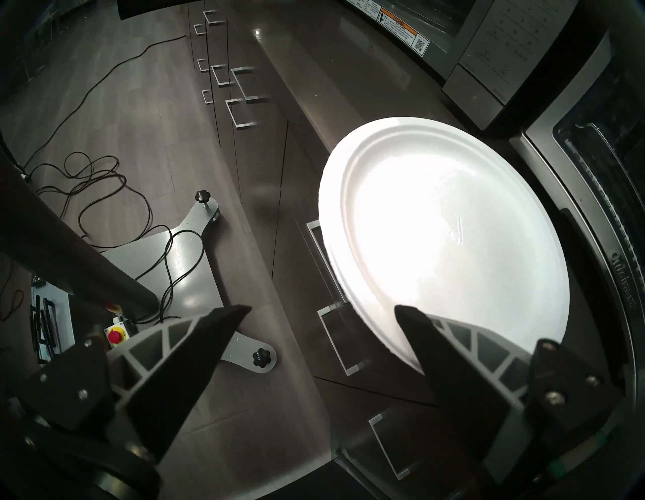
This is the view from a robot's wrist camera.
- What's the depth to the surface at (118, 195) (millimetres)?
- 1038 millimetres
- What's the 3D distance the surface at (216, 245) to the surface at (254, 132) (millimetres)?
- 670 millimetres
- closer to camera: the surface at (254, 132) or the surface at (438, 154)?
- The surface at (438, 154)
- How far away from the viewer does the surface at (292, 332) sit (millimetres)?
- 863 millimetres
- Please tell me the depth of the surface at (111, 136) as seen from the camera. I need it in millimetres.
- 1170 millimetres
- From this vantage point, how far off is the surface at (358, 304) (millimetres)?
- 143 millimetres
